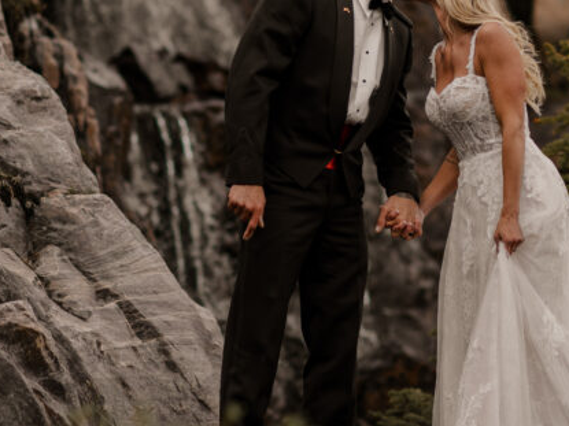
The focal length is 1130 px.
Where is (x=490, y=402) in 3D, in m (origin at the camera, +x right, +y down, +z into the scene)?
(0.97, 0.89, 5.37)

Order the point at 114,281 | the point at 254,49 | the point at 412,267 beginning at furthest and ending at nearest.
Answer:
the point at 412,267
the point at 114,281
the point at 254,49

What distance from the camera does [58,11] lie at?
62.7 feet

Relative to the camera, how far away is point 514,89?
550 cm

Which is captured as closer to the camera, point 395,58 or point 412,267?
point 395,58

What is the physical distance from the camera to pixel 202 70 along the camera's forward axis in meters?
19.5

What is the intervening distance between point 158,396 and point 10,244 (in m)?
1.16

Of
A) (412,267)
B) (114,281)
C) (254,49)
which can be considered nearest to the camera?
(254,49)

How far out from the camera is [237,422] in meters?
5.21

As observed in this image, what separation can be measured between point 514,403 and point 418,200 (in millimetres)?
1170

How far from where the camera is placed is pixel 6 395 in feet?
16.8

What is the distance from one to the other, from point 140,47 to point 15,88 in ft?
40.3

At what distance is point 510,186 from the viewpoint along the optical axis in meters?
5.52

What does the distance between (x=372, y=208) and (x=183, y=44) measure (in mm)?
4377

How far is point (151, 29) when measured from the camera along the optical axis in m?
19.7

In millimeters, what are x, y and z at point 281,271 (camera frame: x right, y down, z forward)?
(-9, 273, 5367)

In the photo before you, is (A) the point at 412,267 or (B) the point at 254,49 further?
(A) the point at 412,267

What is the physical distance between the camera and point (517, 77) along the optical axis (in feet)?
18.0

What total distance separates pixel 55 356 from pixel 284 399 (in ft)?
38.9

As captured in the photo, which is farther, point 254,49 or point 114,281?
point 114,281

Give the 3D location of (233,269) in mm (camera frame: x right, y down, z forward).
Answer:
(-766, 855, 17726)

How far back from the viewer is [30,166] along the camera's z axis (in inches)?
259

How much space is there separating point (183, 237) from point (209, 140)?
1.76 metres
